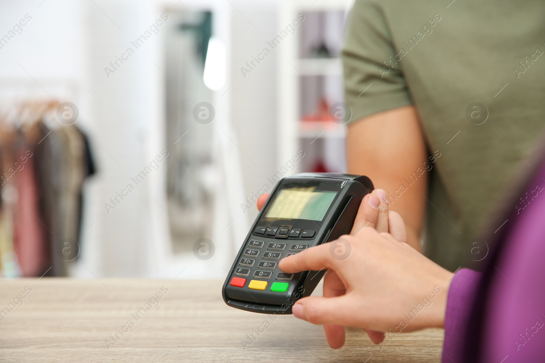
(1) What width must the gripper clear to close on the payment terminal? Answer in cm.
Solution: 8.1 cm
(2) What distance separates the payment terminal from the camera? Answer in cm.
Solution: 60.5 cm
